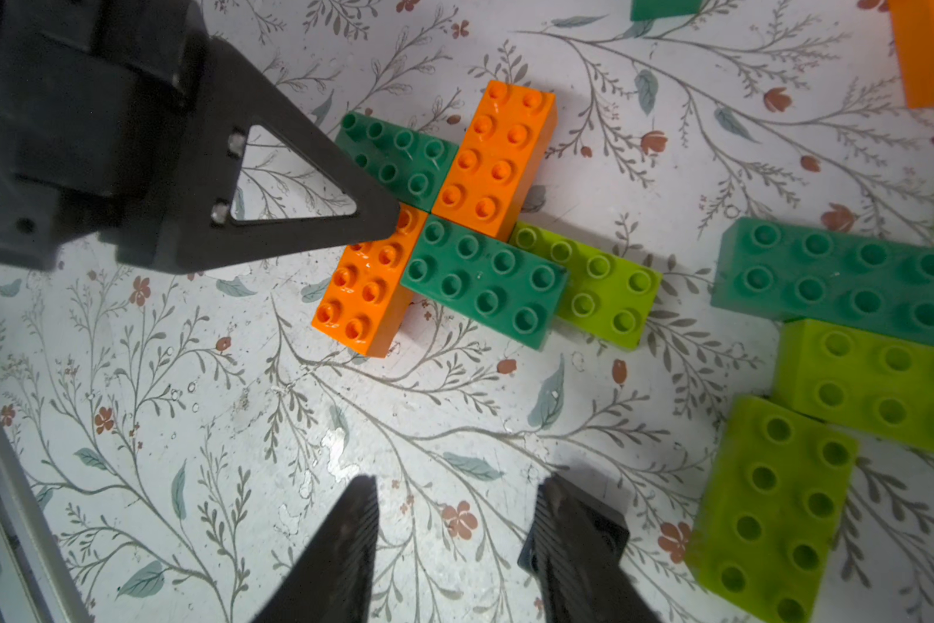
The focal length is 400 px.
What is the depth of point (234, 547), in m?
0.206
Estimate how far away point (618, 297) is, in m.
0.160
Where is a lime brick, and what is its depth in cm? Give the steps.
Position in the image: (608, 292)
Edges: (563, 319), (591, 246)
Apparent size = √((591 − 563)² + (319 − 246)²) = 78 px
True size ≈ 3.1 cm
Depth = focal length × true size ÷ apparent size = 400 × 3.1 ÷ 78 = 15.9 cm
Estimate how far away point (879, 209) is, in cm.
15.9
